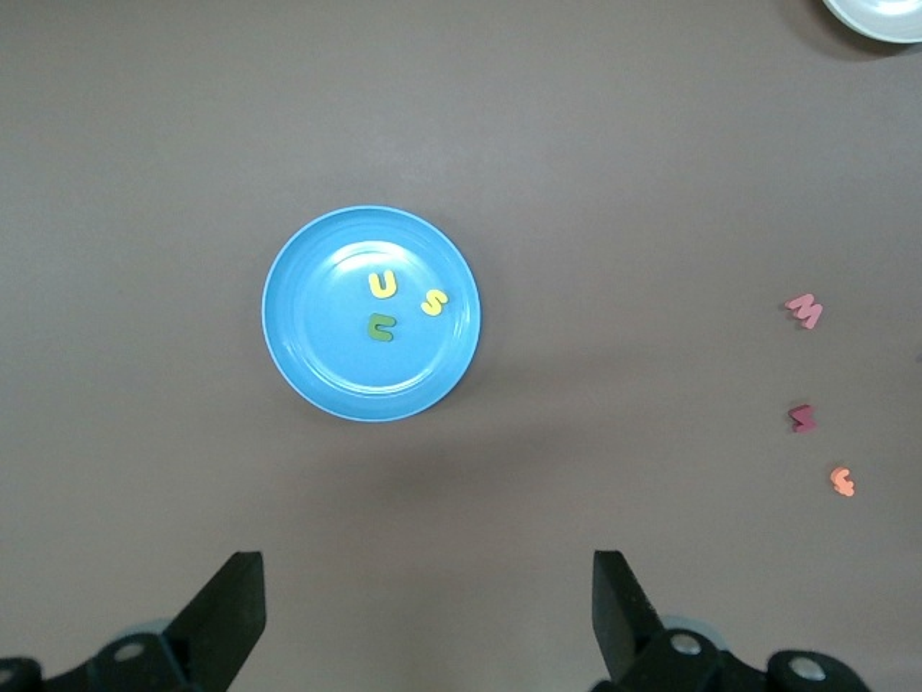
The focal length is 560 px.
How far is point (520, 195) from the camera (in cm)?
51.9
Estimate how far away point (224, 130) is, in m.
0.50
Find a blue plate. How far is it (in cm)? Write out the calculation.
Position in the image: (333, 366)
Endpoints: (261, 314), (481, 314)
Apparent span = 481 − 261 = 220 px
Real span ≈ 20.0 cm
Depth = focal length × real span ÷ apparent span = 560 × 20.0 ÷ 220 = 50.9 cm
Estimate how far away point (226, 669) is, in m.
0.13
